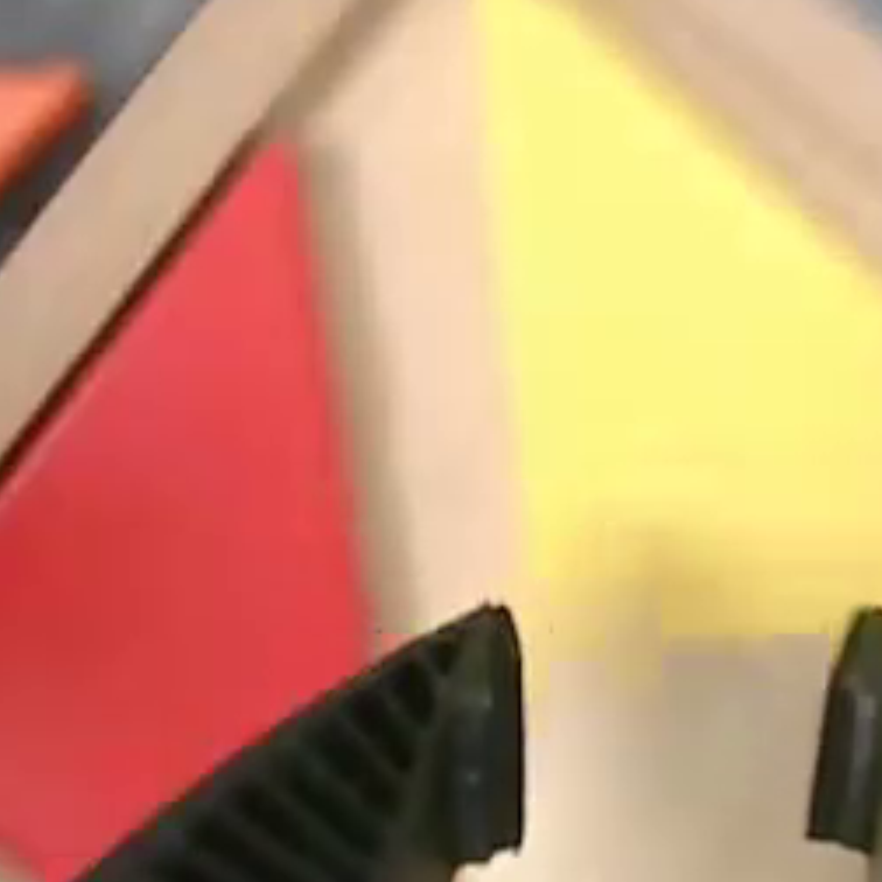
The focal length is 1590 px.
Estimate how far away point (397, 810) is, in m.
0.104
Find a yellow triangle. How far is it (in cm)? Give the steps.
Location: (764, 453)
Opposite edges: (540, 607), (851, 256)
Size in the image = sqrt((851 - 540)^2 + (607 - 256)^2) = 469 px
Physical size ≈ 4.9 cm
Distance from the camera = focal length * physical size / size in the image = 1590 * 4.9 / 469 = 16.6 cm
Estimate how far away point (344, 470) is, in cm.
16.2
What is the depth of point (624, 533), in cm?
16.5
